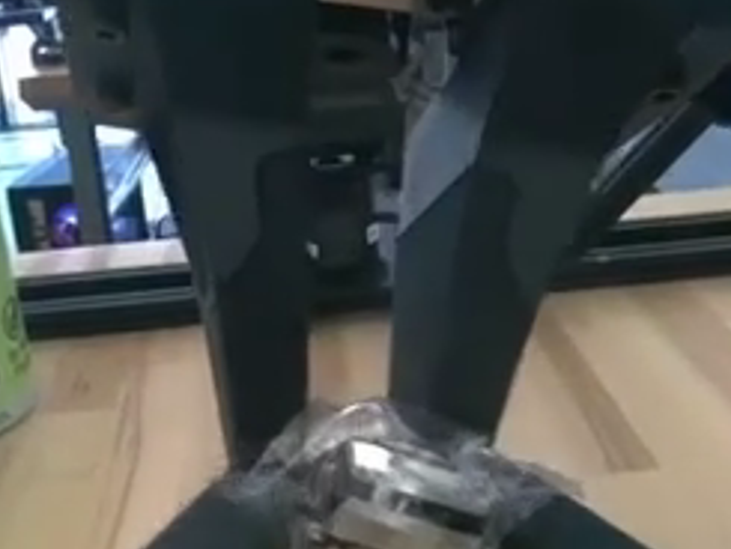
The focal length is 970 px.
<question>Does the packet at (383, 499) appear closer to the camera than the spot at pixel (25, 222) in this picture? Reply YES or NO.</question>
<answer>YES</answer>
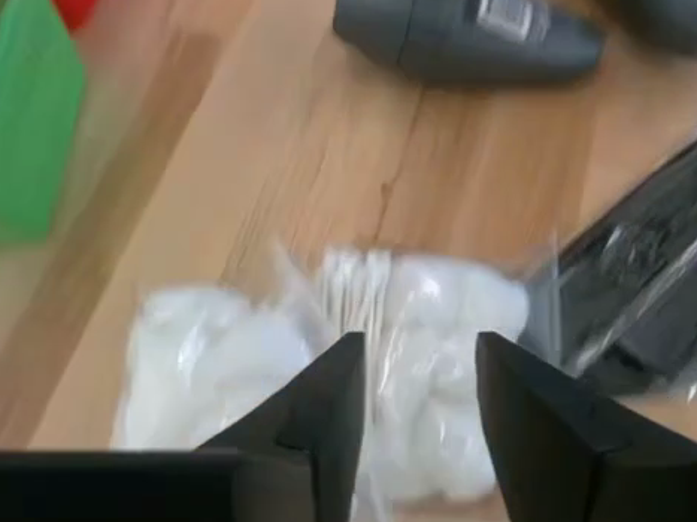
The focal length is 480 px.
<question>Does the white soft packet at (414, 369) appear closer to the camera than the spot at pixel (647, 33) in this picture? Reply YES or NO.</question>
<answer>YES</answer>
